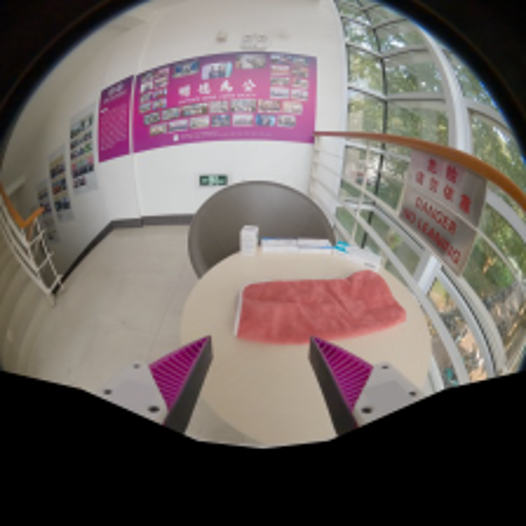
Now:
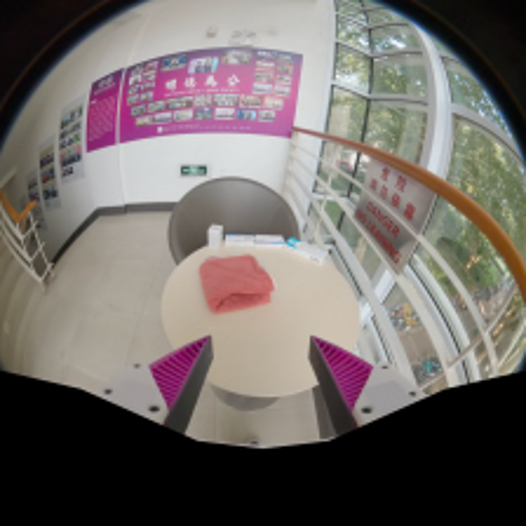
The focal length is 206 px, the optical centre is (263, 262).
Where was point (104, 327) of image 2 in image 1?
[116, 345]
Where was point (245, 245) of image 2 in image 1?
[286, 250]
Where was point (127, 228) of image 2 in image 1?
[144, 241]
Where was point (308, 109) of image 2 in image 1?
[328, 112]
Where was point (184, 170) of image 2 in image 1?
[203, 180]
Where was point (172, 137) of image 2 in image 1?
[189, 145]
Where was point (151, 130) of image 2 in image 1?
[167, 139]
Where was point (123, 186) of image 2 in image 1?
[139, 198]
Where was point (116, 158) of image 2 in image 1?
[130, 168]
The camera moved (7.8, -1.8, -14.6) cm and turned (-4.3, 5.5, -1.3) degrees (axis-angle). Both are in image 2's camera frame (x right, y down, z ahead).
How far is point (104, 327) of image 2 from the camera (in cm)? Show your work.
In image 1: (116, 345)
Lens distortion: too large to triangulate
Estimated depth ≈ 111.0 cm
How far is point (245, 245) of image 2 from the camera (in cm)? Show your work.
In image 1: (286, 250)
Lens distortion: small
Corrected for the turn = (286, 250) rotated by (4.3, -5.5, 1.3) degrees = (267, 235)
Shift in x = 267 - 245 = 22 px
Pixels from centre = 267 - 263 = 4 px
Depth = (focal length · move right - pixels from centre · move ahead) / shift = (206 · 7.8 - 4 · (-14.6)) / 22 = (1606.8 - (-58.4)) / 22 = 1665.2 / 22 = 75.7 cm
